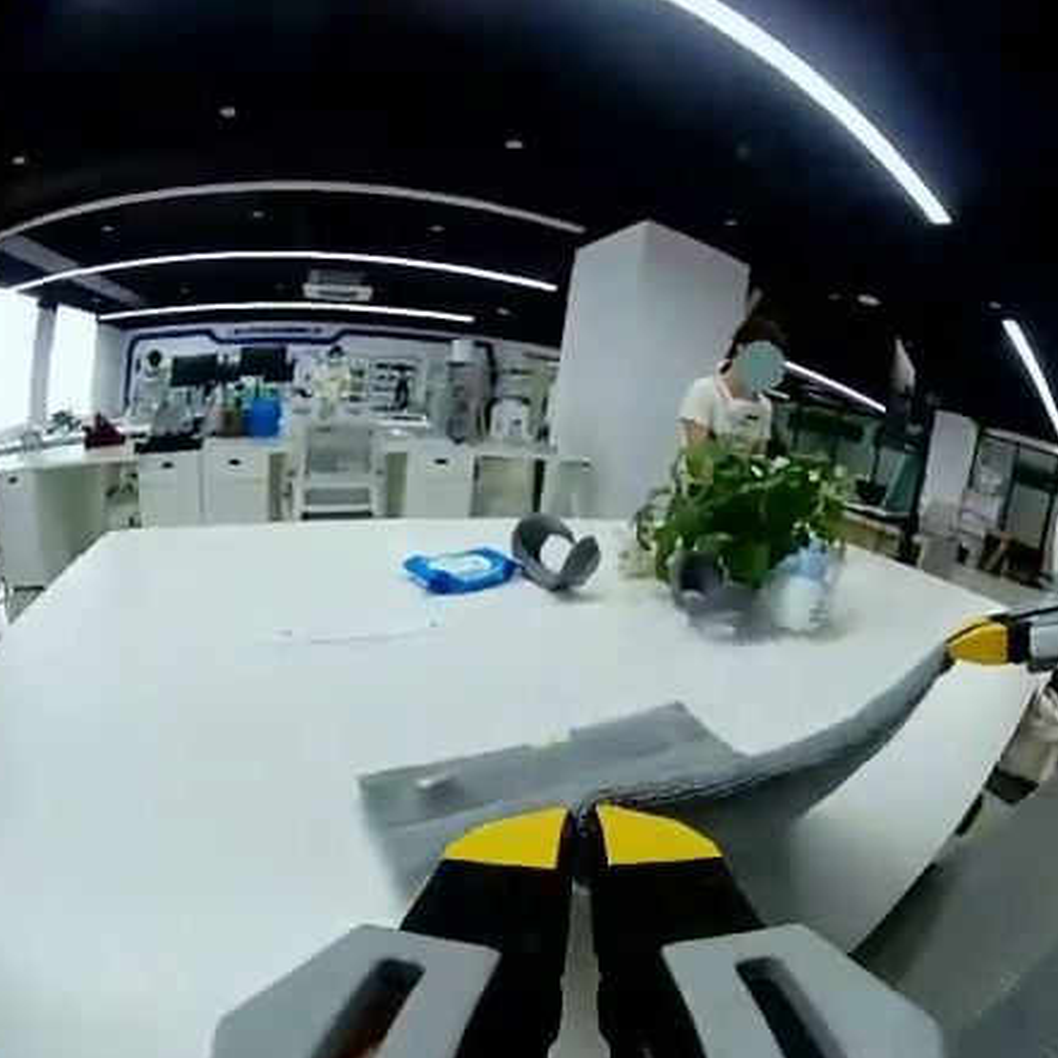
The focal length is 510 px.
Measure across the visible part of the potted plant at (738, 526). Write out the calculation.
Physical size: about 38.6 cm
Edge pixels: (640, 511), (842, 542)
Size in pixels = sqrt((842 - 640)^2 + (542 - 511)^2) = 204 px
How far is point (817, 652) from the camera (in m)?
0.753
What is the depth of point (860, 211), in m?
2.311
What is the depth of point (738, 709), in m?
0.561
